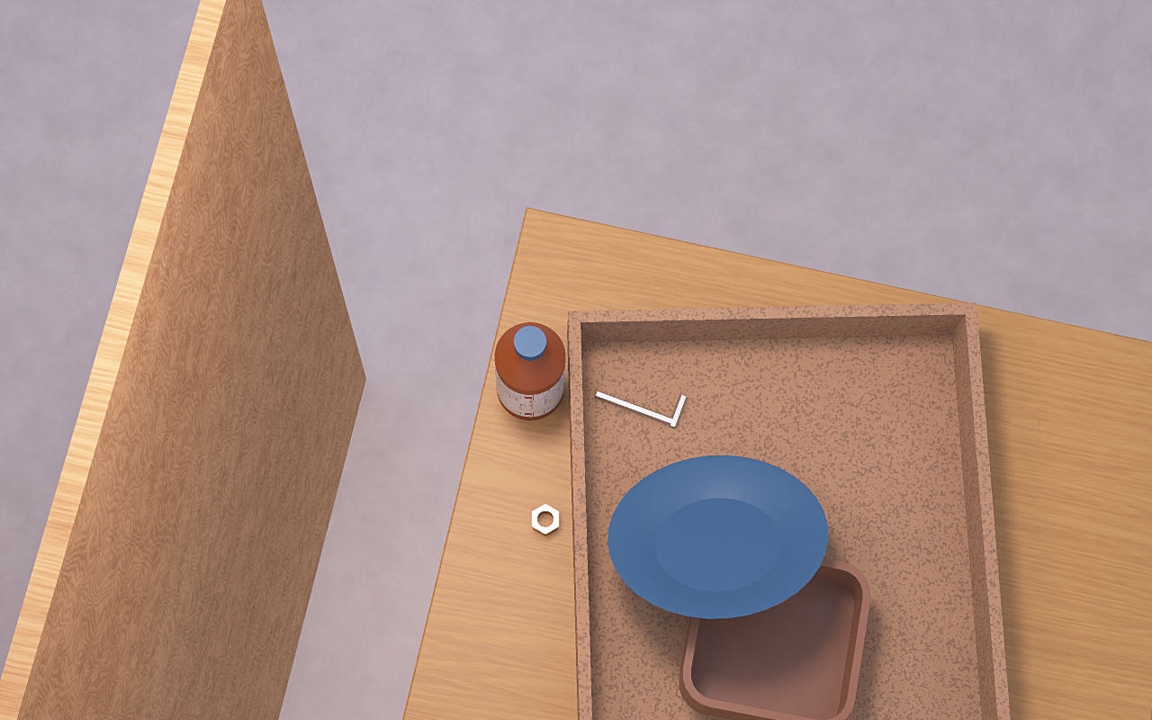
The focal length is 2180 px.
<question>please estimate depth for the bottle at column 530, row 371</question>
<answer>2.04 m</answer>
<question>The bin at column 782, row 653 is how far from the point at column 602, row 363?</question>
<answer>0.34 m</answer>
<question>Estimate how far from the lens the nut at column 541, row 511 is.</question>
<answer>2.13 m</answer>
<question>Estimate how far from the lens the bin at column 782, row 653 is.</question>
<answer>2.11 m</answer>
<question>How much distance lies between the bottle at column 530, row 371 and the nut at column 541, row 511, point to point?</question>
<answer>0.16 m</answer>
